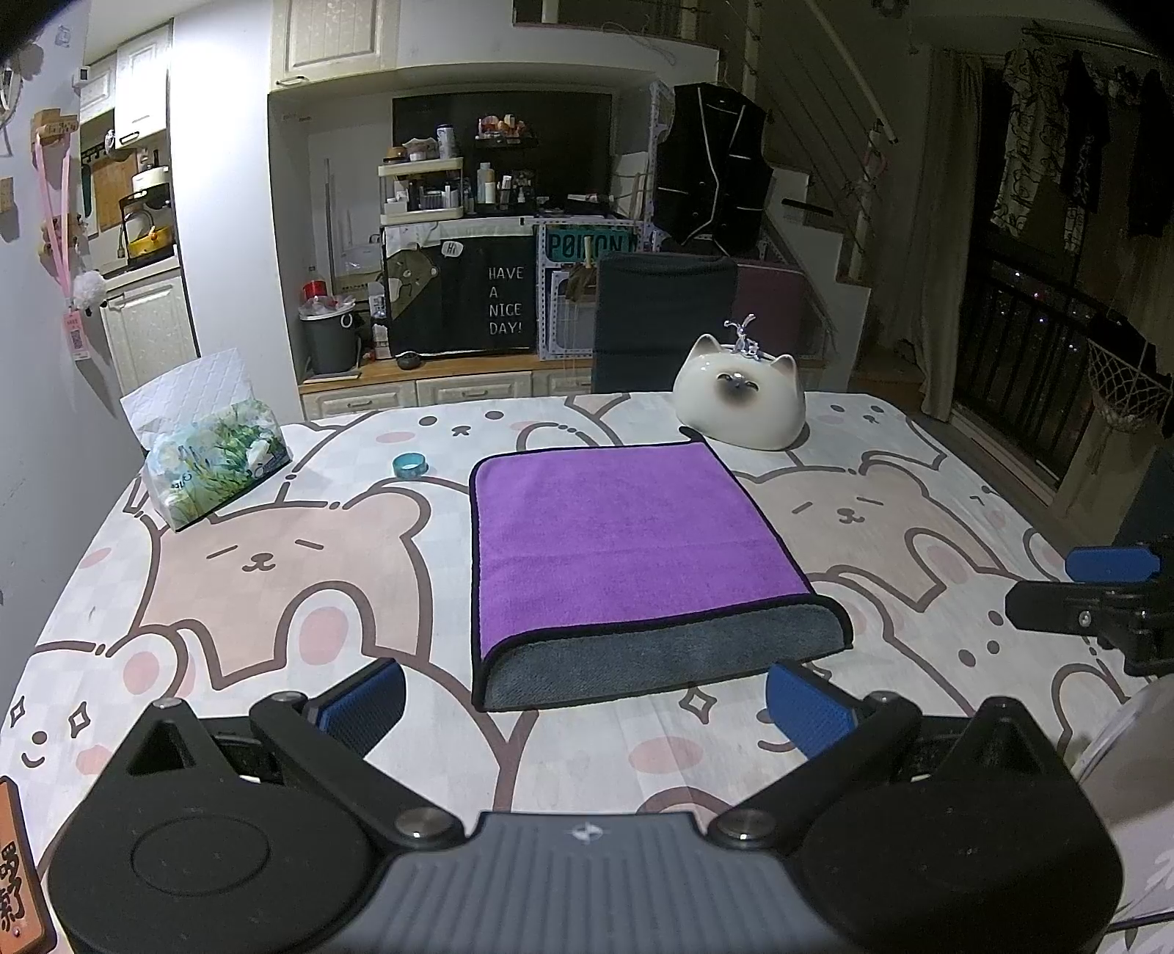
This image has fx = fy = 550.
Question: Let me know the depth of the bear-print table cover located at column 336, row 564.
Answer: Approximately 18.5 inches.

Question: Say which is more distant from the camera: the grey underside located at column 564, row 671 or the tissue pack located at column 210, row 442.
Answer: The tissue pack.

Question: From this vantage point, how far off is the purple towel located at column 605, row 541?
Answer: Approximately 20.0 inches.

